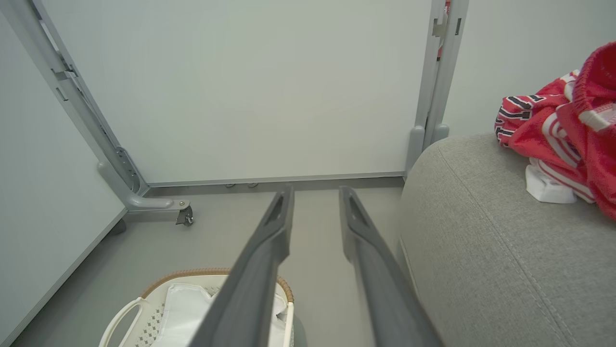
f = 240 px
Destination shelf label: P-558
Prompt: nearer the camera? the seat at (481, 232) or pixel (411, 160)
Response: The seat at (481, 232).

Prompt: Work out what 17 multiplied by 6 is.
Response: 102

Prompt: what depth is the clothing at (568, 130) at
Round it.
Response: About 22 cm.

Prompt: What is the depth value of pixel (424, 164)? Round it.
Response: About 42 cm.

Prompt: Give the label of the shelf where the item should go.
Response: The item should go to the shelf labelled P-558.

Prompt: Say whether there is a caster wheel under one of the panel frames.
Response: Yes, there is

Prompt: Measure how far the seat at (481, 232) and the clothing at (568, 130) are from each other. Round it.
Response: About 13 cm.

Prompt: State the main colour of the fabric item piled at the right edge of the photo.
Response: Red

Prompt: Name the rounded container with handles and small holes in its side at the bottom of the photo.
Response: A laundry basket

